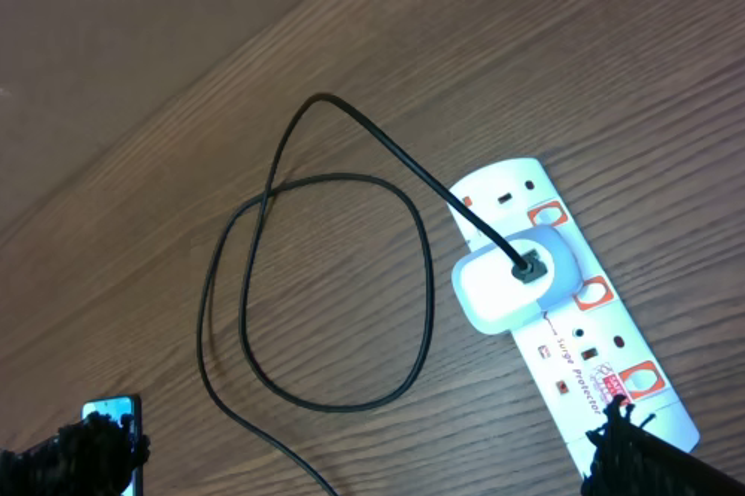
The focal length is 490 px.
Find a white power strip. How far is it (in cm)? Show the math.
Position in the image: (593, 364)
Edge pixels: (517, 343), (617, 293)
Size in pixels = sqrt((617 - 517)**2 + (343 - 293)**2) = 112 px
Actual size ~ 6.5 cm
Depth = focal length * actual size / size in pixels = 490 * 6.5 / 112 = 28.4 cm
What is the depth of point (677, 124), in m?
0.302
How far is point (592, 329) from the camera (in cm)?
28.0
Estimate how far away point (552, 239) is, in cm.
26.9
